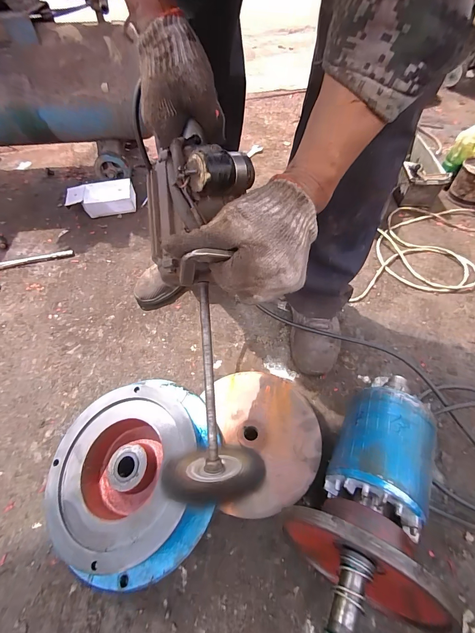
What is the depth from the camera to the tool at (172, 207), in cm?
31.5
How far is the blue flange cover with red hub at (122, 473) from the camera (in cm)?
48.4
